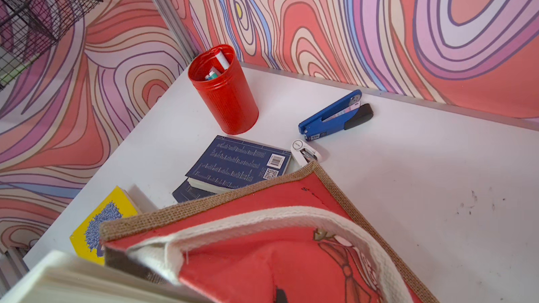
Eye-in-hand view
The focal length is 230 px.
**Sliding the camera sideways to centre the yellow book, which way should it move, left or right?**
left

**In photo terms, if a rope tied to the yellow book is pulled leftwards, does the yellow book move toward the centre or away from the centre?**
away from the centre

